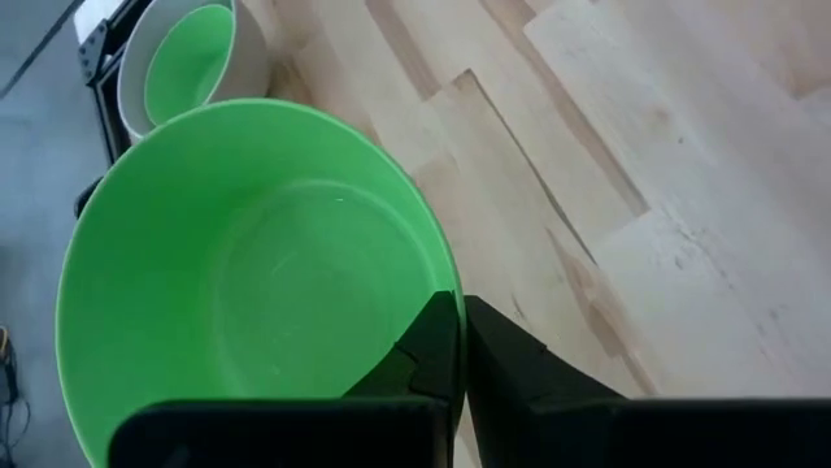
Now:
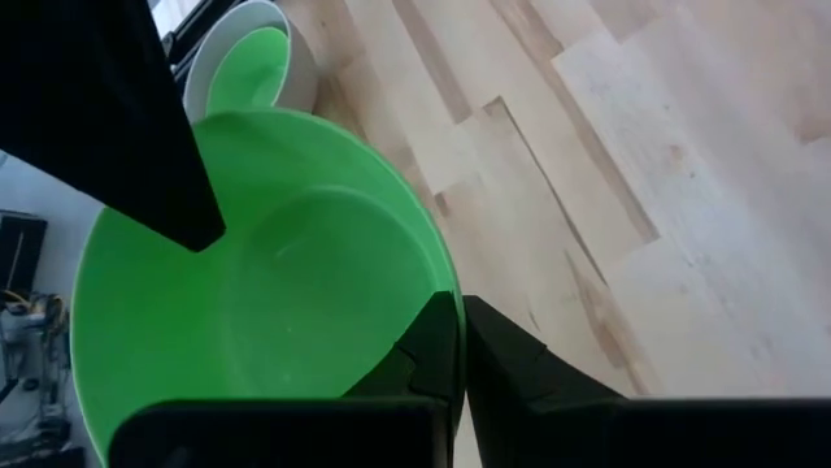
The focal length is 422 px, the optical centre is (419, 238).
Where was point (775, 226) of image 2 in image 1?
[773, 189]
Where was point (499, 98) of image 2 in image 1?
[468, 70]
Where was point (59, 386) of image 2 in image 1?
[5, 421]
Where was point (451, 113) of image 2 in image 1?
[417, 90]
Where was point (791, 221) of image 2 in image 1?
[789, 183]
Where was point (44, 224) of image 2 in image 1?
out of view
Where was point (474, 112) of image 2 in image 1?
[442, 87]
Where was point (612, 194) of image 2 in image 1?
[596, 166]
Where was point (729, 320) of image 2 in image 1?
[730, 294]
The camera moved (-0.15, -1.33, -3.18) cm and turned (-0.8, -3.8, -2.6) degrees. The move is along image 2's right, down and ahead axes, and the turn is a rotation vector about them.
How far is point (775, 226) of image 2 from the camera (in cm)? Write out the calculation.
Same point in image 1: (773, 189)
Lens distortion: small
Without the rotation = (773, 189) rotated by (0.8, 3.8, 2.6) degrees = (826, 198)
Parallax in x = 826 − 775 = 51 px
Pixels from centre = 826 − 419 = 407 px
Depth = (focal length × move right − pixels from centre × move ahead) ÷ parallax = (422 × (-0.15) − 407 × (-3.18)) ÷ 51 = (-63.3 − (-1294.26)) ÷ 51 = 1230.96 ÷ 51 = 24.1 cm
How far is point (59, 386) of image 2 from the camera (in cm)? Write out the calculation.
Same point in image 1: (5, 421)
Lens distortion: small
Without the rotation = (5, 421) rotated by (0.8, 3.8, 2.6) degrees = (52, 386)
Parallax in x = 52 − 59 = -7 px, too small to triangulate
Estimated depth ≈ 246.9 cm
